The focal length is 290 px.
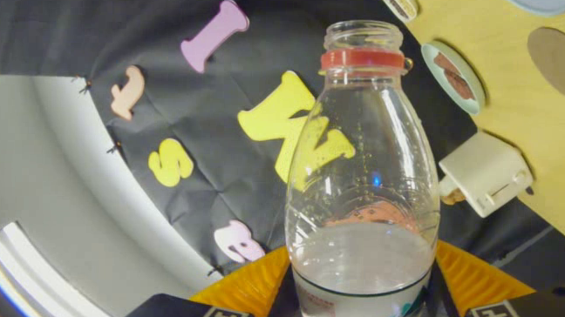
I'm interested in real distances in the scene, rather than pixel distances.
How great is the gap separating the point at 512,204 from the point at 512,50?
728mm

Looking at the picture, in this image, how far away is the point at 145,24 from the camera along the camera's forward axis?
0.983 metres

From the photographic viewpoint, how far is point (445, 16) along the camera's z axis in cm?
39.1

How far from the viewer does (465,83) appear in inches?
19.01

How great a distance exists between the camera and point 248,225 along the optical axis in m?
1.120

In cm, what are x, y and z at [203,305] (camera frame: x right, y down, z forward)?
(-3.1, 5.8, 8.5)

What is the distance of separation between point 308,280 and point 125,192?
1.613 metres

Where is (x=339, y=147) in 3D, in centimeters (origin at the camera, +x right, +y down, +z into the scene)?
(1.9, -0.4, 9.3)

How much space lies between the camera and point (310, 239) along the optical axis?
9.9 centimetres

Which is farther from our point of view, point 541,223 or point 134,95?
point 134,95

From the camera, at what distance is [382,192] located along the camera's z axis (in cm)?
8.9

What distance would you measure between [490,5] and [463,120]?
530mm

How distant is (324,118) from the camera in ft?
0.320

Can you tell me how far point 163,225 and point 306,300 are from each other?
1.467m

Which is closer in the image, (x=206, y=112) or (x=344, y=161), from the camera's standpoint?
(x=344, y=161)

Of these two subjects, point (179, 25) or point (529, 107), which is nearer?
point (529, 107)

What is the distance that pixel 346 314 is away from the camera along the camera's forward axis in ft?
0.316
